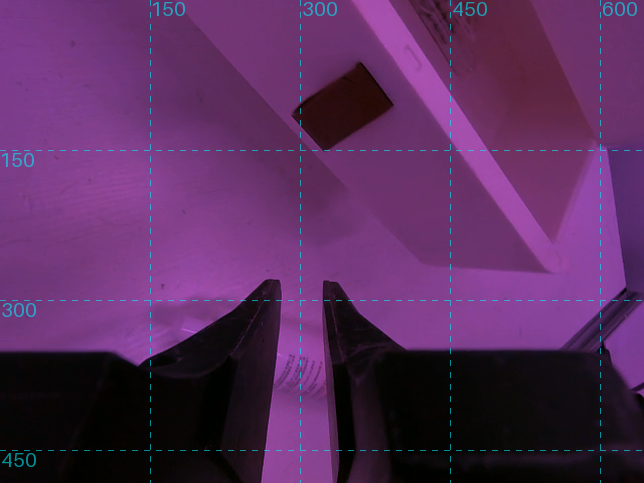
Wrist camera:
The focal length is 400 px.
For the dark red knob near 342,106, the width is 2.1 cm.
